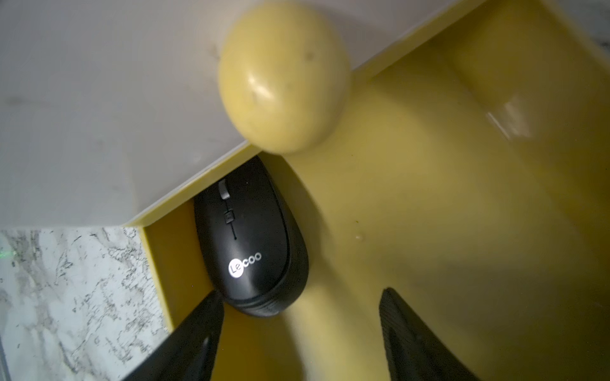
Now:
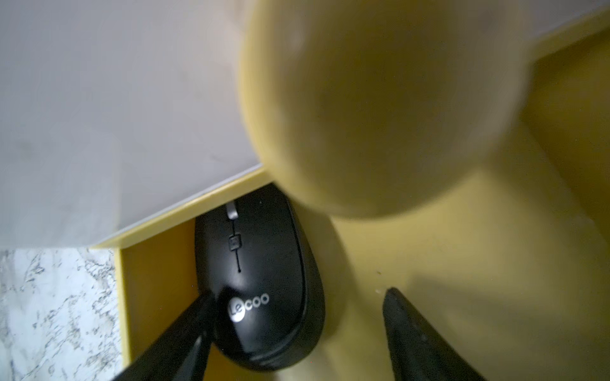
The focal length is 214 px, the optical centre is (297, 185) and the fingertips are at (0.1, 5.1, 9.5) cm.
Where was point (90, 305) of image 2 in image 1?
[120, 283]
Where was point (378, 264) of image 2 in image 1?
[355, 215]
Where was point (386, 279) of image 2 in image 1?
[364, 226]
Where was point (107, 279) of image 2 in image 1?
[130, 260]
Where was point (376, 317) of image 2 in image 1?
[357, 255]
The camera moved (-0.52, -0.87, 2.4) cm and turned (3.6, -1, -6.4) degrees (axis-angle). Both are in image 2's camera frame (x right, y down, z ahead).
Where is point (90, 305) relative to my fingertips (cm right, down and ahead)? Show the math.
Same point in image 1: (120, 283)
Lens distortion: small
With the camera's turn undone = (120, 283) rotated by (-3.6, 1, 6.4) degrees = (111, 277)
Shift in y = 277 - 305 = -28 px
Pixels from centre = 277 - 185 = 92 px
Depth = (focal length * move down - pixels from centre * move ahead) / shift = (214 * (-0.87) - 92 * 2.4) / (-28) = (-186.18 - 220.8) / (-28) = -406.98 / (-28) = 14.5 cm
Right of the camera: about -14.0 cm
Down from the camera: about 7.7 cm
From the fingertips = (right, down, depth) - fingertips = (-14.0, 7.7, 14.5) - (0.1, 5.1, 9.5) = (-14.1, 2.6, 5.0) cm
Between the fingers? no
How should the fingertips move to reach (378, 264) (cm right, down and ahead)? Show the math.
Same point in image 1: (355, 215)
Lens distortion: small, but non-square pixels can throw off triangulation
Estimated depth: about 11.2 cm
Right of the camera: about 4.3 cm
Down from the camera: about 3.9 cm
From the fingertips = (right, down, depth) - fingertips = (4.3, 3.9, 11.2) - (0.1, 5.1, 9.5) = (4.2, -1.2, 1.7) cm
Between the fingers? no
